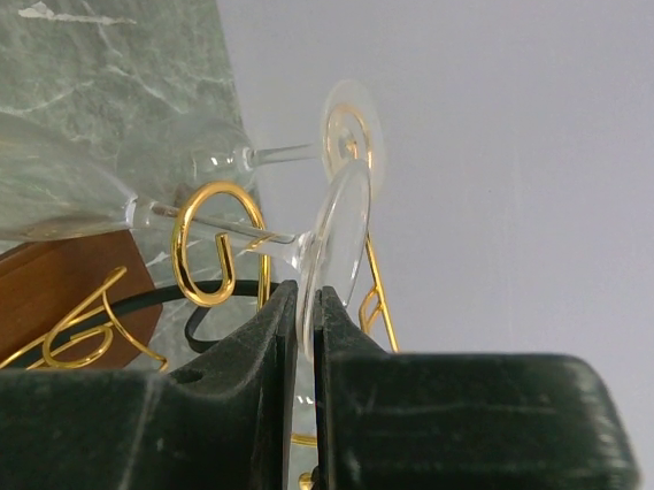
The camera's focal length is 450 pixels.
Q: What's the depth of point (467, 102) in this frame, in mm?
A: 413 millimeters
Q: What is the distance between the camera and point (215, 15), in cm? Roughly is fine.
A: 50 centimeters
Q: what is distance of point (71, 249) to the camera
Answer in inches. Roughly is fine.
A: 14 inches
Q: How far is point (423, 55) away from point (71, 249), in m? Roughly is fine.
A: 0.35 meters
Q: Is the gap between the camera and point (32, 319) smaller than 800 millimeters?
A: yes
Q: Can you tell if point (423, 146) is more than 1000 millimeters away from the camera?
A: no
